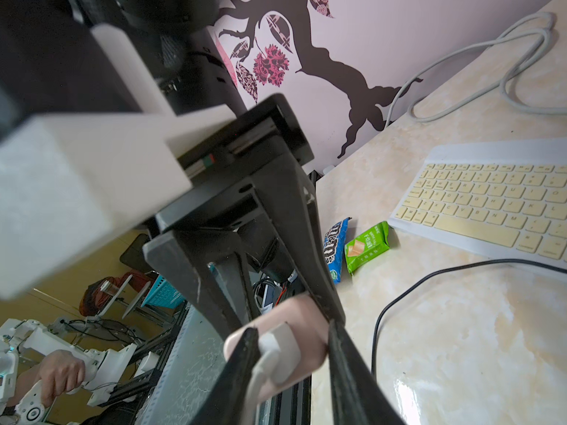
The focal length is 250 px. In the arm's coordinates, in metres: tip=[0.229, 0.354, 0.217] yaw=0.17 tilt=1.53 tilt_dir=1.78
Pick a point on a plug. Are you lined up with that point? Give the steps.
Plug: at (283, 351)
Spot straight below the gripper: below the image
Offset right in the image ~ -0.002 m
Offset up in the image ~ -0.006 m, ignoring height (the point only appears above the landing spot because of the viewpoint)
Image right, in the arm's axes = (cos(yaw), sin(yaw)) = (cos(0.17), sin(0.17)) = (0.986, 0.169)
Image up, in the arm's axes = (-sin(yaw), cos(yaw)) = (-0.169, 0.986)
Move = offset right * image right + offset up * image up = -0.002 * (0.986, 0.169) + (-0.006) * (-0.169, 0.986) = (-0.001, -0.006) m
Goal = tip + move = (0.229, 0.354) + (-0.001, -0.006) = (0.228, 0.348) m
Distance to move = sqrt((-0.001)**2 + (-0.006)**2) = 0.006 m
Lined up (within 0.02 m)? 0.006 < 0.02, so yes
